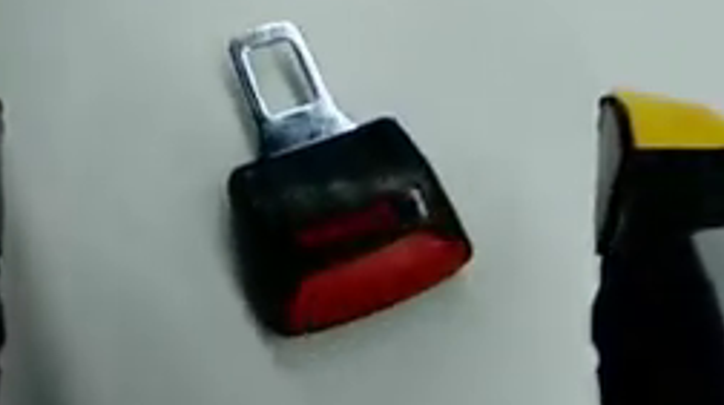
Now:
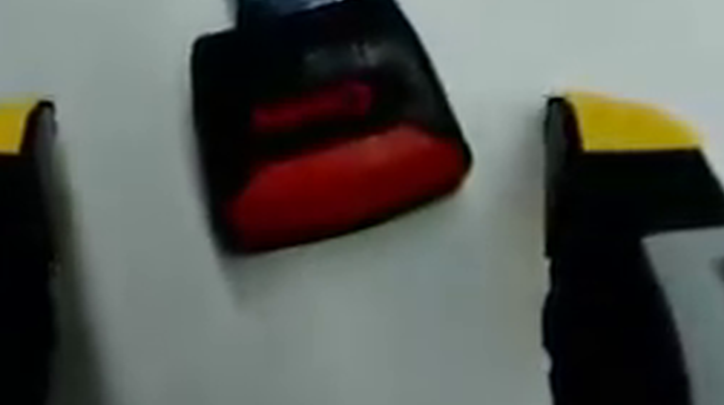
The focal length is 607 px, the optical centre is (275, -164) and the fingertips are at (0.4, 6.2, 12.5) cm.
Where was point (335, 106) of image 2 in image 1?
[363, 226]
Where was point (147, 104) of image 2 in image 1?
[175, 204]
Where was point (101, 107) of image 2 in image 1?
[131, 210]
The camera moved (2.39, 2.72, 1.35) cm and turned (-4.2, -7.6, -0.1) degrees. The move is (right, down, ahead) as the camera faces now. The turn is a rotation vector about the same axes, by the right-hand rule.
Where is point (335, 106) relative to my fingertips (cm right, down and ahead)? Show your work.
Match in image 1: (363, 226)
Lens distortion: too large to triangulate
Estimated depth ≈ 10.5 cm
Right of the camera ≈ 1.1 cm
Down from the camera ≈ 5.0 cm
From the fingertips = (right, down, depth) - fingertips = (1.1, 5.0, 10.5) - (0.4, 6.2, 12.5) = (0.7, -1.2, -2.0) cm
Between the fingers? maybe
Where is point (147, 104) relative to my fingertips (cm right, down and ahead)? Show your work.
Match in image 1: (175, 204)
Lens distortion: noticeable, but triangulation still works here
Without the rotation = (175, 204) rotated by (4.2, 7.6, 0.1) degrees = (258, 141)
Shift in x = 258 - 147 = 111 px
Pixels from centre = 258 - 275 = -17 px
Depth = (focal length · move right - pixels from centre · move ahead) / shift = (607 · 2.39 - (-17) · 1.35) / 111 = (1450.73 - (-22.95)) / 111 = 1473.68 / 111 = 13.3 cm
Right of the camera ≈ -3.0 cm
Down from the camera ≈ 6.4 cm
From the fingertips = (right, down, depth) - fingertips = (-3.0, 6.4, 13.3) - (0.4, 6.2, 12.5) = (-3.4, 0.2, 0.8) cm
Between the fingers? maybe
